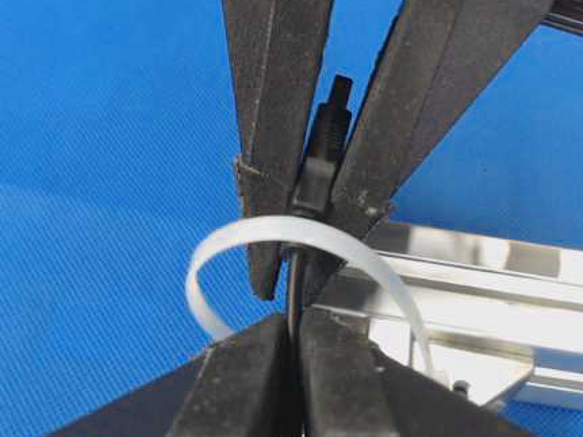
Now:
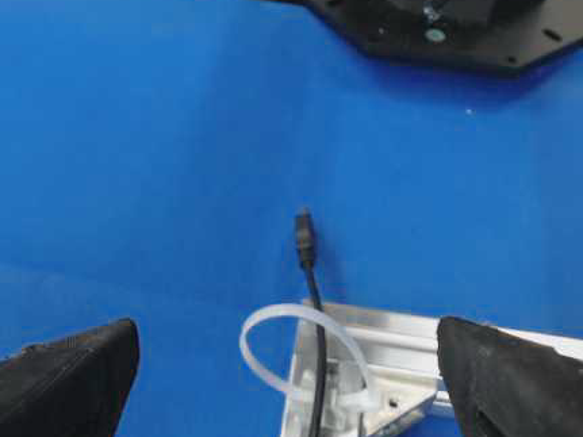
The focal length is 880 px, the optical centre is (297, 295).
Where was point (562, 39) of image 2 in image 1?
out of view
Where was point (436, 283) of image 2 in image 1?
[518, 185]
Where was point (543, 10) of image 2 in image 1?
out of view
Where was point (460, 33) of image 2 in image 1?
out of view
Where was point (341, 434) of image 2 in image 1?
out of view
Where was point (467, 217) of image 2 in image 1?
[560, 84]
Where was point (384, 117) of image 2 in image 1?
out of view
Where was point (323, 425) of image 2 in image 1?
hidden
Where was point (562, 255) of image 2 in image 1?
out of view
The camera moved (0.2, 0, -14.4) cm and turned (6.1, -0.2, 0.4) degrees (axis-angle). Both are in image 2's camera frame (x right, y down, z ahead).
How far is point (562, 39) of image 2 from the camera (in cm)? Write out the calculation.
Same point in image 1: out of view, so can't triangulate
Depth ≈ 50.9 cm
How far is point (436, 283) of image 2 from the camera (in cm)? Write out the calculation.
Same point in image 1: (518, 185)
Lens distortion: small
Without the rotation = (518, 185) rotated by (-6.1, 0.2, -0.4) degrees = (519, 278)
Shift in x = 519 - 436 = 83 px
Pixels from centre = 519 - 297 = 222 px
Depth = (focal length * move right - pixels from centre * move ahead) / shift = (880 * 0.2 - 222 * (-14.4)) / 83 = (176 - (-3196.8)) / 83 = 3372.8 / 83 = 40.6 cm
